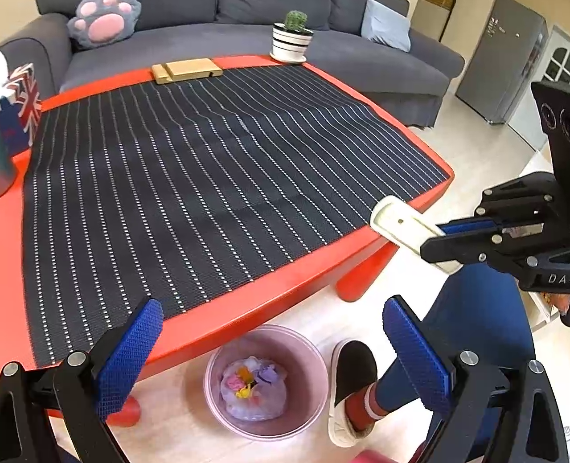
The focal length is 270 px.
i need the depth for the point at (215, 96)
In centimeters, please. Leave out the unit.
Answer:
40.0
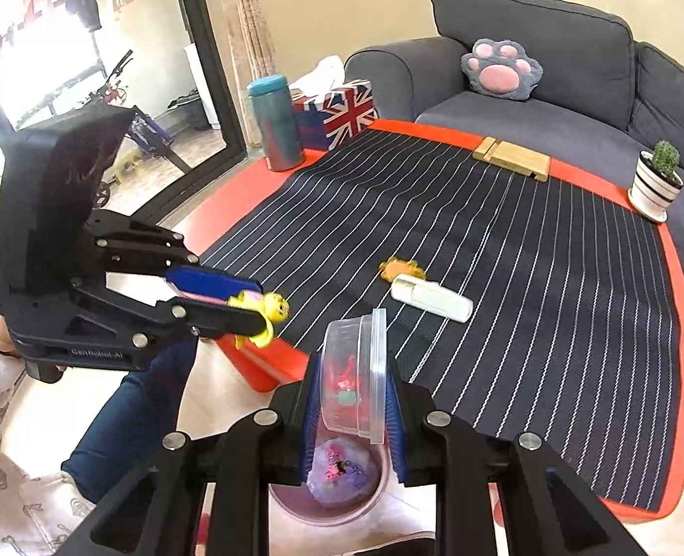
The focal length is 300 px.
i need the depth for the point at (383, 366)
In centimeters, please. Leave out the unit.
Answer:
10.2
